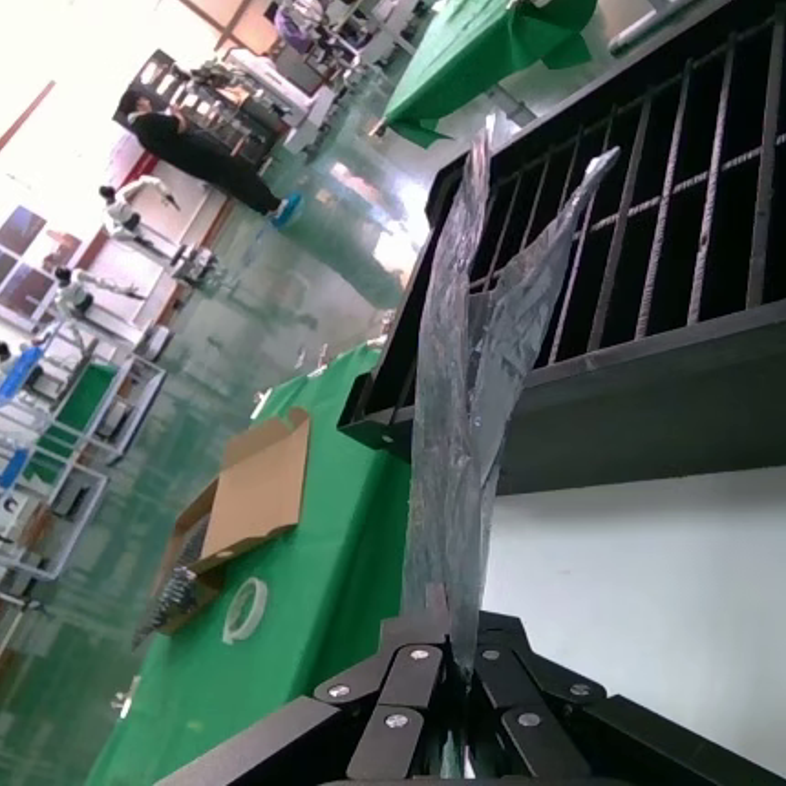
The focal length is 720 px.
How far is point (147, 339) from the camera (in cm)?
704.5
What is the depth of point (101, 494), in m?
6.279
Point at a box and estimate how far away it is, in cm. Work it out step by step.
Pixel: (251, 503)
Edges: (164, 632), (308, 413)
Size in pixels = √((308 − 164)² + (632 − 413)²) = 262 px
Actual size ≈ 43.8 cm
Distance = focal length × actual size ÷ size in pixels = 720 × 43.8 ÷ 262 = 120.4 cm
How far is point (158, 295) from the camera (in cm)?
744.6
